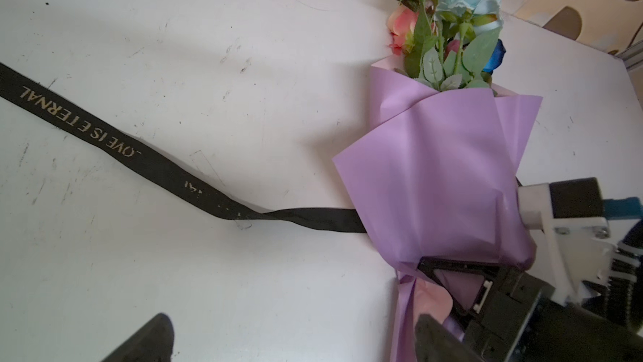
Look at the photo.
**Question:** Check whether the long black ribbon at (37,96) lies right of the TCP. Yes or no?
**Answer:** No.

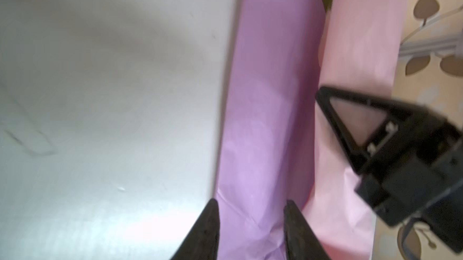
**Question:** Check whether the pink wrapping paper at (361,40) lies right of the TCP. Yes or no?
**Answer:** Yes.

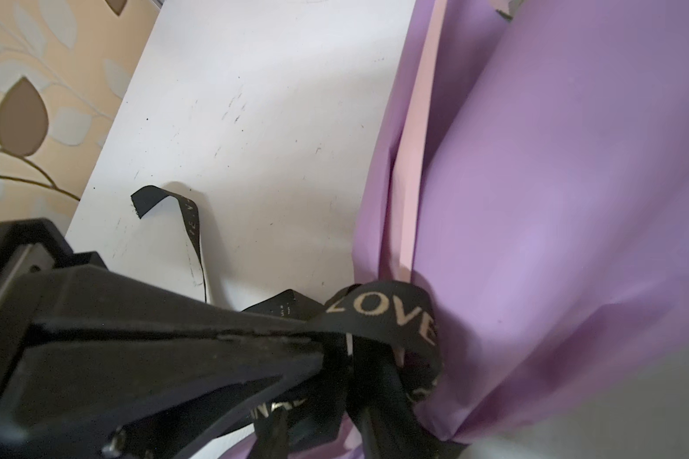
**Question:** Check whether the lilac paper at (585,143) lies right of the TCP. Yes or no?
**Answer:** Yes.

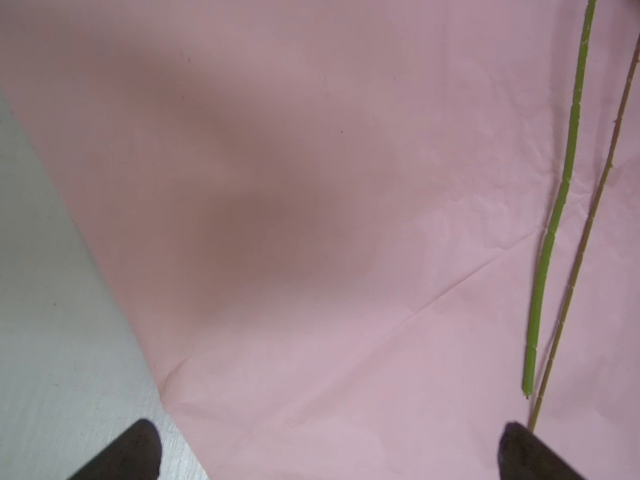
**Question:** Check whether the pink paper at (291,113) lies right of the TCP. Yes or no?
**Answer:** No.

